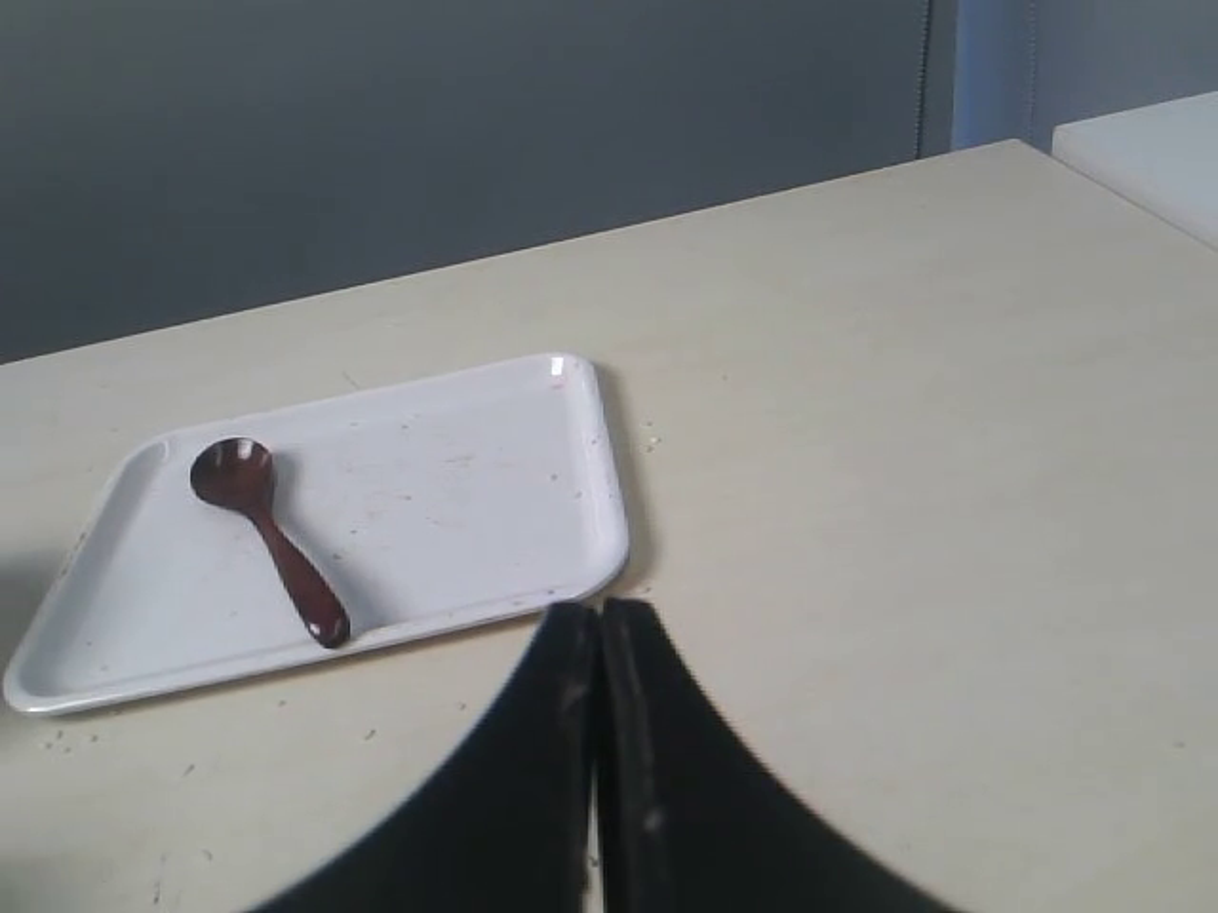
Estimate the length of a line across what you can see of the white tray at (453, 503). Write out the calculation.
True size ≈ 25.6 cm
Edge pixels: (52, 587), (614, 469)
Apparent size = √((614 - 52)² + (587 - 469)²) = 574 px
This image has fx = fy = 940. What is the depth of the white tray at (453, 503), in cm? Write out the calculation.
Distance = focal length × true size / apparent size = 940 × 25.6 / 574 = 41.9 cm
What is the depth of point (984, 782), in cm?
27.8
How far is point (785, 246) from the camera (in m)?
0.578
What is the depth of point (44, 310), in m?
0.780
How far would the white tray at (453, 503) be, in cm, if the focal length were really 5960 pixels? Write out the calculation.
Distance = focal length × true size / apparent size = 5960 × 25.6 / 574 = 265.8 cm
